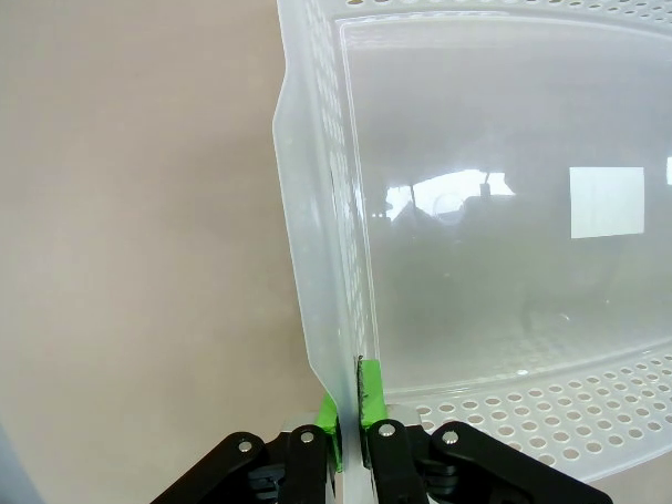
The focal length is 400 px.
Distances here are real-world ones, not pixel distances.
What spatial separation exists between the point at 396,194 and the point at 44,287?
24.6 cm

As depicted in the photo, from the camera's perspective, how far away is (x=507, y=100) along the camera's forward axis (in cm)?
17.3

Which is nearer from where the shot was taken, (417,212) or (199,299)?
(417,212)

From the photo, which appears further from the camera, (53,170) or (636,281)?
(53,170)

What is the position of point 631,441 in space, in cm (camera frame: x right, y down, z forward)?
(14.3, 9.0, 14.0)

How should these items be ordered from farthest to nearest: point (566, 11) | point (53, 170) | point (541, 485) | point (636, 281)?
point (53, 170) → point (636, 281) → point (566, 11) → point (541, 485)

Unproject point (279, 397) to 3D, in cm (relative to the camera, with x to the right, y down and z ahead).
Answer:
(-3.3, 8.5, 22.4)

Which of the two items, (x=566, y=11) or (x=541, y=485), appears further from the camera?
(x=566, y=11)

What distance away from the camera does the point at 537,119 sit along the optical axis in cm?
17.3

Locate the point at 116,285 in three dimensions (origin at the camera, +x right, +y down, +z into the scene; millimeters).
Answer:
(-136, 20, 222)

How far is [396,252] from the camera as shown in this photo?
196 millimetres

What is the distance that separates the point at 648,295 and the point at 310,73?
0.712ft

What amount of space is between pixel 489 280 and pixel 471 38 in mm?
122

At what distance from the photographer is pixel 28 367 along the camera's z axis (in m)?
0.255

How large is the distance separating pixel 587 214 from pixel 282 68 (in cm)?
17.1

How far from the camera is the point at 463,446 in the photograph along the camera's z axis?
9.4cm

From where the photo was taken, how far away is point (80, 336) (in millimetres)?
236

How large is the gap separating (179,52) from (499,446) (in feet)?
0.738

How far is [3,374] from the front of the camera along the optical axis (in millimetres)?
265

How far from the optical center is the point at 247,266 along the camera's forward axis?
208 millimetres

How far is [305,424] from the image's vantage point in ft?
0.369

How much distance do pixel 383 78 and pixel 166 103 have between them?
0.378 ft

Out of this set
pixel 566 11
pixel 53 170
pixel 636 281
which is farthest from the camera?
pixel 53 170
